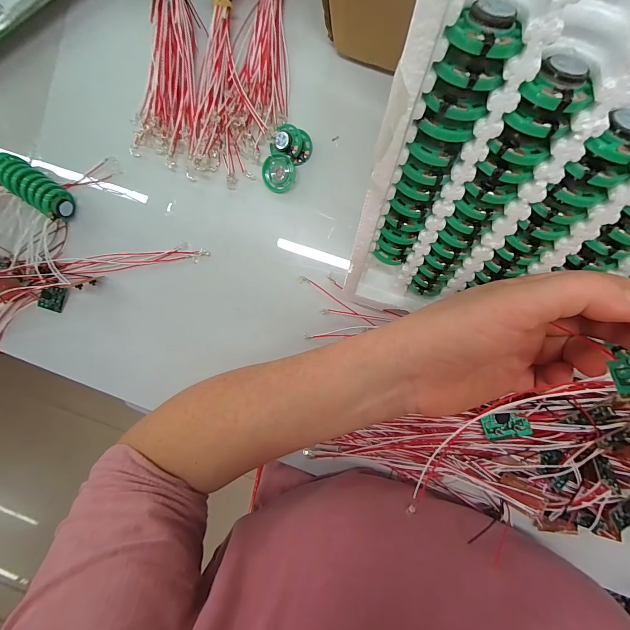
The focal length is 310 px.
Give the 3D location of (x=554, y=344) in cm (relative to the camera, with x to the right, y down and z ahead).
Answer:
(14.2, 1.8, 18.5)

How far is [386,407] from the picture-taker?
0.591 ft

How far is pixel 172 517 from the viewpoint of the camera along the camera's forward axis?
0.620 feet

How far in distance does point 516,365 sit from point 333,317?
13.4 centimetres

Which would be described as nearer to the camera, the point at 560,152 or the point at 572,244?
the point at 560,152

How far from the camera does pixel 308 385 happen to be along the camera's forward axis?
189 millimetres

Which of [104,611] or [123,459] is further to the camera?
[123,459]

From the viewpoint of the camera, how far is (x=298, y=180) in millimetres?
265

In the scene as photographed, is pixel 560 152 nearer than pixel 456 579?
Yes

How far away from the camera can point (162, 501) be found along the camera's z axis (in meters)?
0.193

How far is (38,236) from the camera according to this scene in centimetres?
27.5

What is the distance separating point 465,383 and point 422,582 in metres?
0.107

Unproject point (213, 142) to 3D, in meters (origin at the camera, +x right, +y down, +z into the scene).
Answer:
(-0.085, -0.143, 0.260)

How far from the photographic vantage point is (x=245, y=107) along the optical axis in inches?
9.90

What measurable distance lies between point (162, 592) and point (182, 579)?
0.037ft

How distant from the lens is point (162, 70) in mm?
250

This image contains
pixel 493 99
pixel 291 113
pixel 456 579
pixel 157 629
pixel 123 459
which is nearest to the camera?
pixel 493 99

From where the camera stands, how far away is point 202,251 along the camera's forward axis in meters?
0.276

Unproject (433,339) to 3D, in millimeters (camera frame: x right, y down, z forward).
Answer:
(59, 12, 156)

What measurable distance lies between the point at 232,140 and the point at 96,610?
0.306 metres

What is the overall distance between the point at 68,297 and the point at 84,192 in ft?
0.322

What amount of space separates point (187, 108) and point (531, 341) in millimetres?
304

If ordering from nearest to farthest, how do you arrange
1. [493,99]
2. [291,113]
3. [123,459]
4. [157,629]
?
[493,99], [157,629], [123,459], [291,113]
